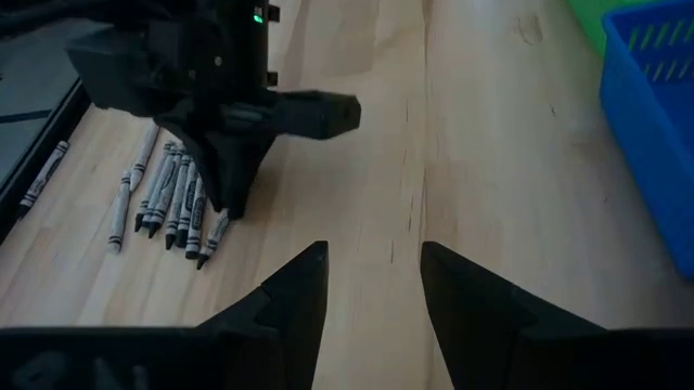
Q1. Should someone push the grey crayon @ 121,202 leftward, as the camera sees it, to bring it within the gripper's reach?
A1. No.

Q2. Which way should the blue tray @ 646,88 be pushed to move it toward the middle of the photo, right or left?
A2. Left.

